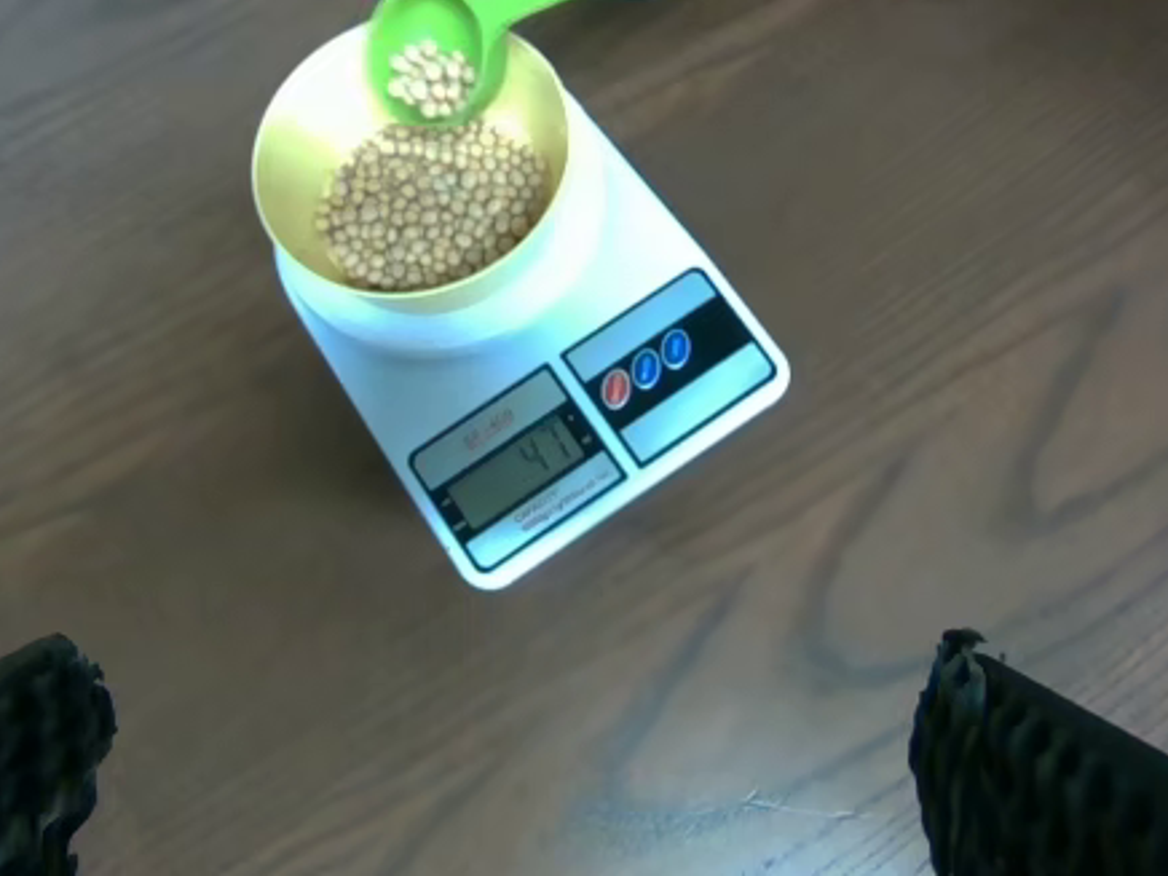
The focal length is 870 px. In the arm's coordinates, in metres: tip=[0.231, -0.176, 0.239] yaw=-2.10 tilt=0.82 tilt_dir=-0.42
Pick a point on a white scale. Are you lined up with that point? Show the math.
White scale: pixel (614, 365)
Spot straight below the gripper: (592, 715)
Error right in the image ≈ 0.013 m
Error up in the image ≈ 0.130 m
Image right, in the arm's axes = (cos(yaw), sin(yaw)) = (cos(-2.10), sin(-2.10)) = (-0.505, -0.863)
Image up, in the arm's axes = (-sin(yaw), cos(yaw)) = (0.863, -0.505)
Move = error right * image right + error up * image up = 0.013 * (-0.505, -0.863) + 0.130 * (0.863, -0.505) = (0.106, -0.077) m
Goal = tip + move = (0.231, -0.176) + (0.106, -0.077) = (0.337, -0.253) m
Length of the move = sqrt(0.106^2 + (-0.077)^2) = 0.131 m
Lined up (within 0.02 m)? 0.131 >= 0.02, so no
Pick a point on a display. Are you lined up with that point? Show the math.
Display: pixel (545, 451)
Spot straight below the gripper: (592, 715)
Error right in the image ≈ -0.015 m
Error up in the image ≈ 0.098 m
Image right, in the arm's axes = (cos(yaw), sin(yaw)) = (cos(-2.10), sin(-2.10)) = (-0.505, -0.863)
Image up, in the arm's axes = (-sin(yaw), cos(yaw)) = (0.863, -0.505)
Move = error right * image right + error up * image up = -0.015 * (-0.505, -0.863) + 0.098 * (0.863, -0.505) = (0.092, -0.037) m
Goal = tip + move = (0.231, -0.176) + (0.092, -0.037) = (0.323, -0.213) m
Length of the move = sqrt(0.092^2 + (-0.037)^2) = 0.099 m
Lined up (within 0.02 m)? 0.099 >= 0.02, so no
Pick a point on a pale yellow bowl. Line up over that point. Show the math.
Pale yellow bowl: pixel (325, 113)
Spot straight below the gripper: (592, 715)
Error right in the image ≈ -0.099 m
Error up in the image ≈ 0.224 m
Image right, in the arm's axes = (cos(yaw), sin(yaw)) = (cos(-2.10), sin(-2.10)) = (-0.505, -0.863)
Image up, in the arm's axes = (-sin(yaw), cos(yaw)) = (0.863, -0.505)
Move = error right * image right + error up * image up = -0.099 * (-0.505, -0.863) + 0.224 * (0.863, -0.505) = (0.243, -0.028) m
Goal = tip + move = (0.231, -0.176) + (0.243, -0.028) = (0.474, -0.204) m
Length of the move = sqrt(0.243^2 + (-0.028)^2) = 0.245 m
Lined up before moving (within 0.02 m)? 0.245 >= 0.02, so no
